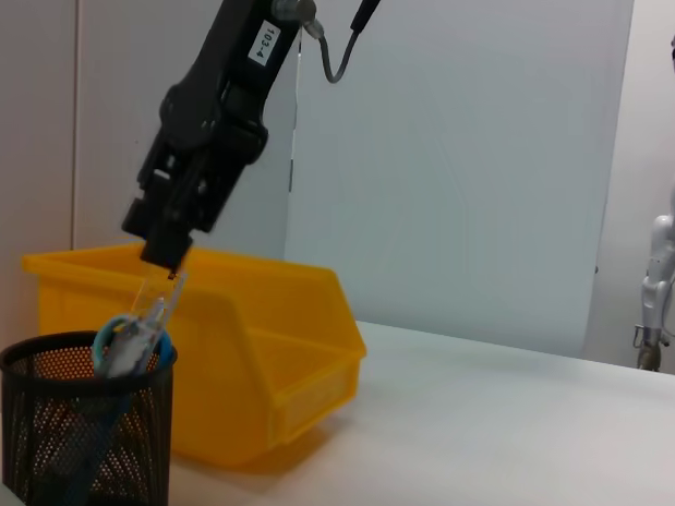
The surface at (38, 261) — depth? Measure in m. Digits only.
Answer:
0.474
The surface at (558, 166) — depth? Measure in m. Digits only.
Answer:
0.793
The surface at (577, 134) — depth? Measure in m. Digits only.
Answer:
0.782
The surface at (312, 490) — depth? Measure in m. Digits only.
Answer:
0.424
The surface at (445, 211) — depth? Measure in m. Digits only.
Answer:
0.844
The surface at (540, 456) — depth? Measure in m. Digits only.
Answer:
0.504
